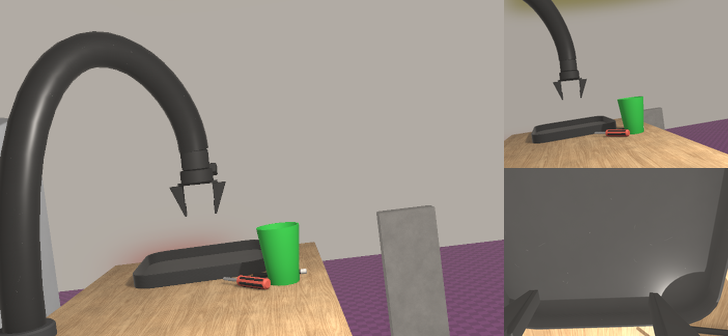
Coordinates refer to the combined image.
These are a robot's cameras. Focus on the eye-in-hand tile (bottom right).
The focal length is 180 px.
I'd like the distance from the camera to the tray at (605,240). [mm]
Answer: 212
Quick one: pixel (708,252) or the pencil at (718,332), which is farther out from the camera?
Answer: pencil at (718,332)
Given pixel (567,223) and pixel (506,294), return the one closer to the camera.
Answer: pixel (567,223)
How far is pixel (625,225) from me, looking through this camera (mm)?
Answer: 204
